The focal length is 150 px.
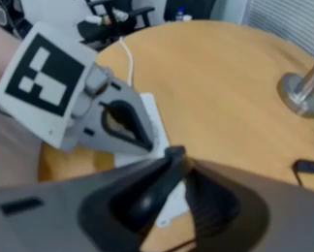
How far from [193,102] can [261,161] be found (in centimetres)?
18.5

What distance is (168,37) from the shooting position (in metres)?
0.460

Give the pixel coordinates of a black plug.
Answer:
[306,165]

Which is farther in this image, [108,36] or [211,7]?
[108,36]

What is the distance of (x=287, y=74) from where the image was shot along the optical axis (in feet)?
0.980

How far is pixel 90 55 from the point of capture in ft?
0.397

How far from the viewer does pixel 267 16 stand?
51.2cm

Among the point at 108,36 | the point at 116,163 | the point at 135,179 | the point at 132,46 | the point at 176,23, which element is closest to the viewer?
the point at 135,179

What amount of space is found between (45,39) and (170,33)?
499mm

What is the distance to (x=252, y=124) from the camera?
27.9 centimetres

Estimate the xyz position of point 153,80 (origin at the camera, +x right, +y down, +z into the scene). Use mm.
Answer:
(-10, -112, 355)

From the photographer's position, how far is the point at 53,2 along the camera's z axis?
115.4 centimetres

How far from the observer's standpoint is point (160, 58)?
398 millimetres

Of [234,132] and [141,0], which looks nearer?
[234,132]

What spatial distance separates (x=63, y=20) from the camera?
1386 mm

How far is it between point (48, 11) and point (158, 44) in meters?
1.883

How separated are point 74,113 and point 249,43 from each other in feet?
1.996

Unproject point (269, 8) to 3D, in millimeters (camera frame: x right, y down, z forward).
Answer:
(605, -601, 467)
